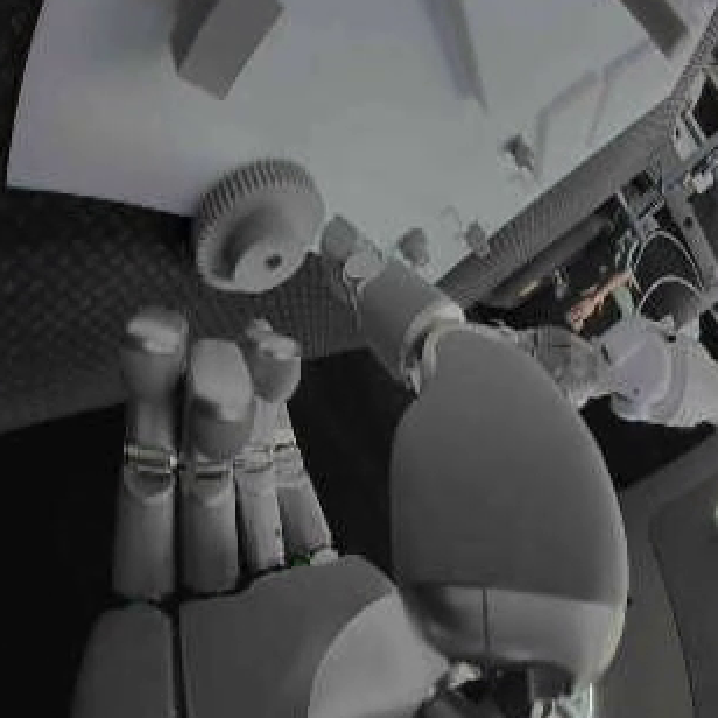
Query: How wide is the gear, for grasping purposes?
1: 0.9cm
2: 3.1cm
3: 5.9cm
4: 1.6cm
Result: 3: 5.9cm
